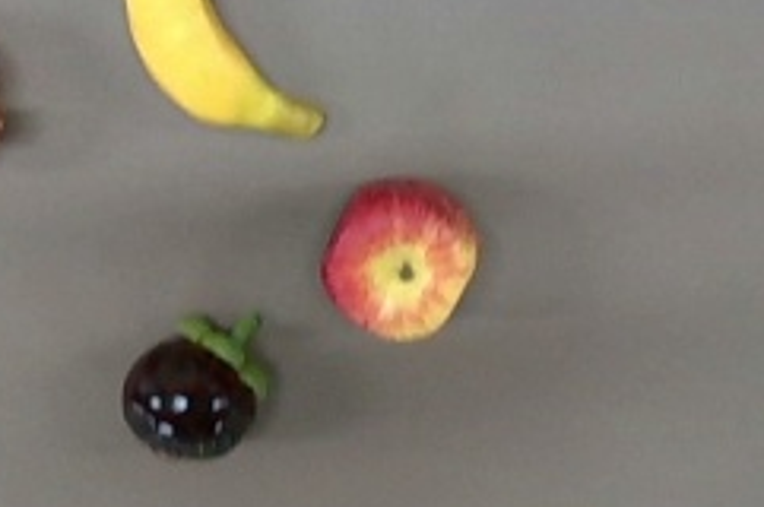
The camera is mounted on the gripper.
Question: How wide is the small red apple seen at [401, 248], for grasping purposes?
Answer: about 6.1 cm

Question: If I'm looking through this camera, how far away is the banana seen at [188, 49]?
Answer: about 53.5 cm

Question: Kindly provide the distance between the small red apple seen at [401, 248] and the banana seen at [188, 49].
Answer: about 12.6 cm

